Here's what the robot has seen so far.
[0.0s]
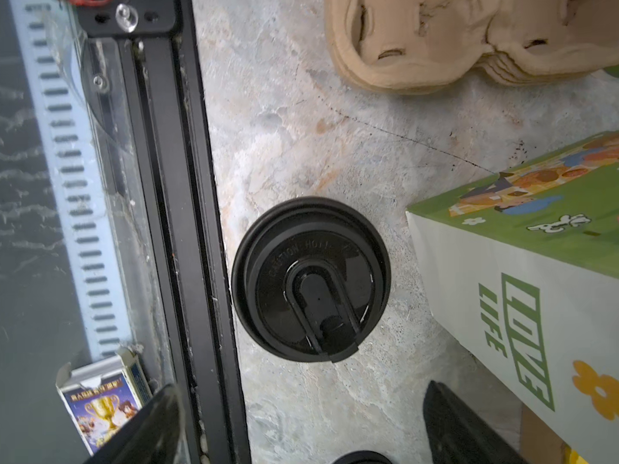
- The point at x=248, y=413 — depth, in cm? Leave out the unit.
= 28.9
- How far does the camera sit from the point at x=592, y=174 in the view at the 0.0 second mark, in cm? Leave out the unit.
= 20.4
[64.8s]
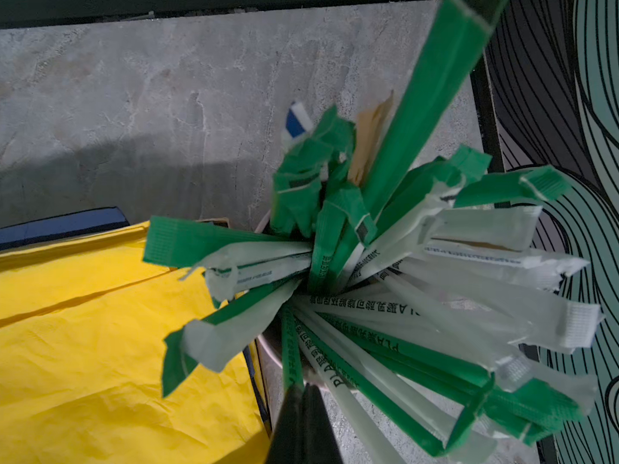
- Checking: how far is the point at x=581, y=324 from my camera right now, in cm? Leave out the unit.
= 9.7
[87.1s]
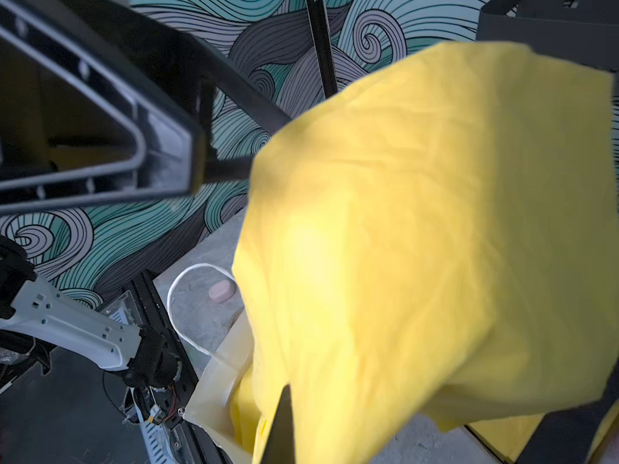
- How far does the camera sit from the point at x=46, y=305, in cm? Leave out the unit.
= 36.4
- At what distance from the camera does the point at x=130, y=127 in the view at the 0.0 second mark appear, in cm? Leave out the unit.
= 23.1
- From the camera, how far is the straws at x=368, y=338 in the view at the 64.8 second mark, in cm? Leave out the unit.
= 14.0
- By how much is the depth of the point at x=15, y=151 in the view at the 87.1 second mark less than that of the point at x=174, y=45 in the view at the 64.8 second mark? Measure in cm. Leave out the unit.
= 20.2
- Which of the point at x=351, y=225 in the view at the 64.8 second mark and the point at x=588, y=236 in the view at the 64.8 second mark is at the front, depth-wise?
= point at x=351, y=225 in the view at the 64.8 second mark
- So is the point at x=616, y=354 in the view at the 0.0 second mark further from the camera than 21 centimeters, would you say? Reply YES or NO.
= NO.
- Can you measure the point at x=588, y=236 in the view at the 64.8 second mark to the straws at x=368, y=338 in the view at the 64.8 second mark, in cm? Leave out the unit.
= 34.9
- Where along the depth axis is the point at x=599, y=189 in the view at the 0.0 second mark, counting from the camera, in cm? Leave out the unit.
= 18.0
